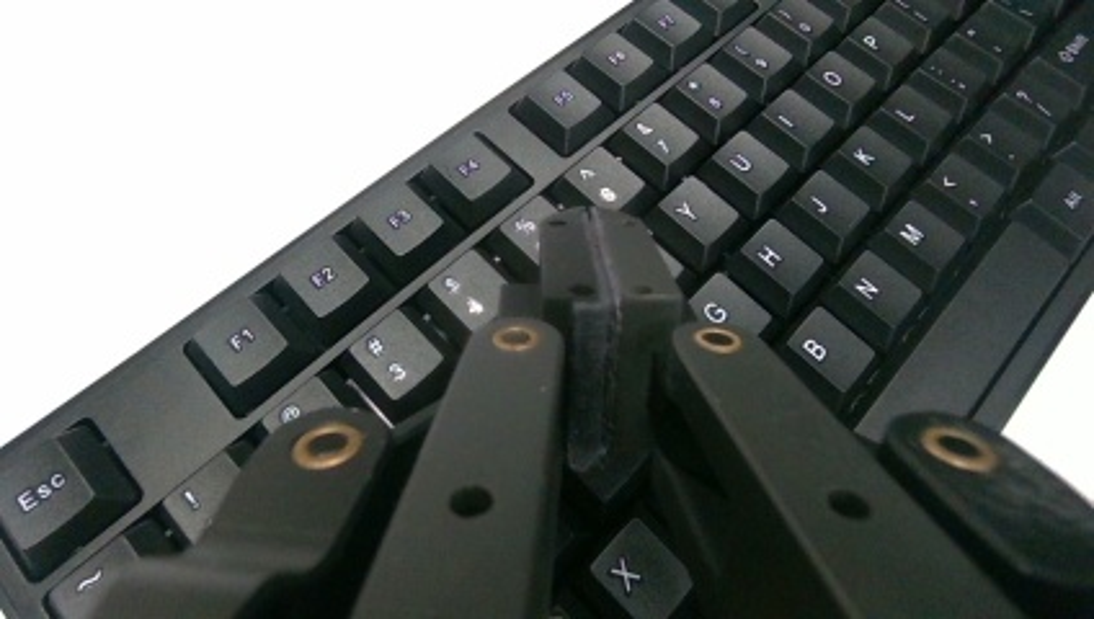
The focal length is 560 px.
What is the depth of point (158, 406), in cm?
10.1
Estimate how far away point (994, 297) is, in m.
0.117
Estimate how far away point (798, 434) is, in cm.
5.9
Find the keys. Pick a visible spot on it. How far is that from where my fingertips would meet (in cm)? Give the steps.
Where the fingertips would meet: pixel (572, 285), depth ~ 10.8 cm
Keys: pixel (759, 194), depth ~ 12.2 cm
Forward = object depth - fingertip depth = 12.2 - 10.8 = 1.4 cm
Right of the fingertips ~ 4.2 cm
Down from the fingertips ~ -2.0 cm
Total distance = sqrt(forward**2 + right**2 + down**2) = sqrt(1.4**2 + 4.2**2 + (-2.0)**2) = 4.9 cm
